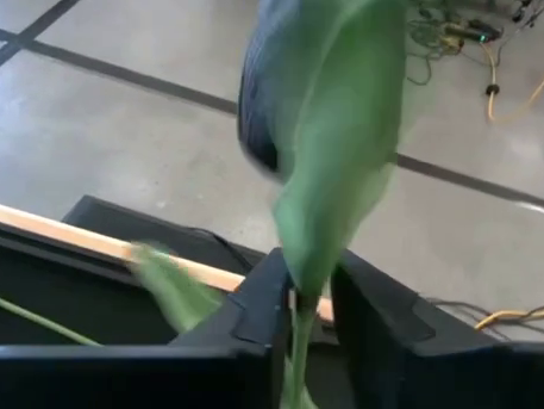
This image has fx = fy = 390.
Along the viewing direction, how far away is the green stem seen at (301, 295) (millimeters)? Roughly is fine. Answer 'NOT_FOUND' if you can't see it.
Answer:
90 mm
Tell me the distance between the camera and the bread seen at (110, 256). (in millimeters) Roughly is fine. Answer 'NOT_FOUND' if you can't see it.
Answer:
NOT_FOUND
